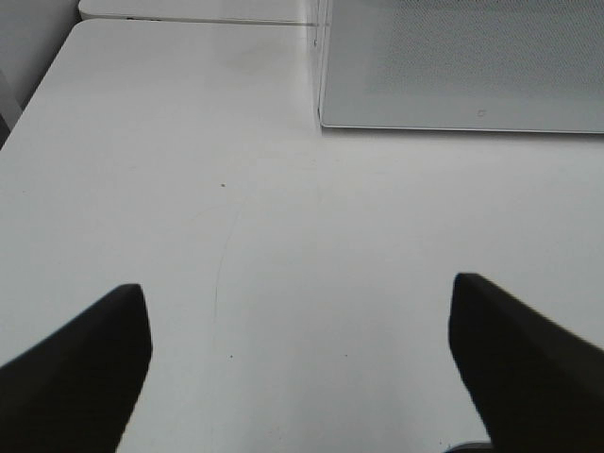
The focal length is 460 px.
Relative to the camera, the spot at pixel (92, 324) sits at a depth of 96 mm.
Relative to the camera, the spot at pixel (394, 420) sits at a depth of 342 mm.
The spot at pixel (25, 393) lies at roughly 73 mm from the camera.
From where the picture was taken, the spot at pixel (243, 142) is about 534 mm away.
The distance between the lens and the spot at pixel (375, 16) is 426 mm.
From the camera's viewpoint, the farther of the spot at pixel (444, 215) and the spot at pixel (37, 38) is the spot at pixel (37, 38).
The distance of the spot at pixel (444, 215) from the spot at pixel (37, 38) is about 563 mm.
